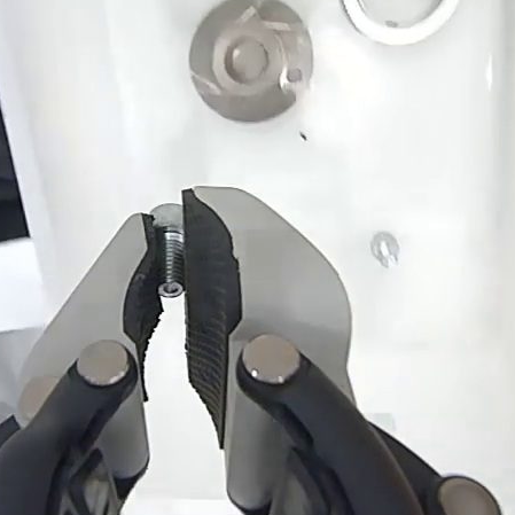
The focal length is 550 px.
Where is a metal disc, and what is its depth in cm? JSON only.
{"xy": [250, 54], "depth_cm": 23.6}
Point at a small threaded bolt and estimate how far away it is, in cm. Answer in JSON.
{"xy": [165, 256], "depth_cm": 12.5}
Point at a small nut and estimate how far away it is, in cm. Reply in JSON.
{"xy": [385, 246], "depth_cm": 26.8}
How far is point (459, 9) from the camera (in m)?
0.23
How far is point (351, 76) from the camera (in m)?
0.25
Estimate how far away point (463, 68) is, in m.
0.24
